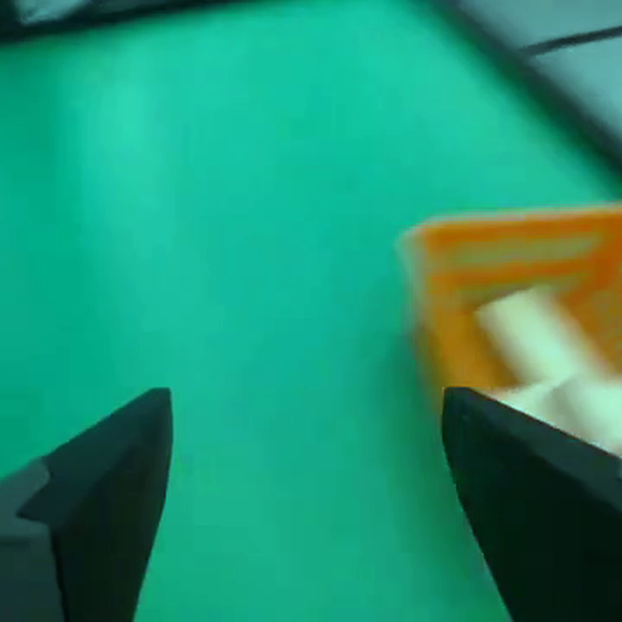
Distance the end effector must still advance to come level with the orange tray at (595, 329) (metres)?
0.145m
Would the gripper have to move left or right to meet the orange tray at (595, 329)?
right
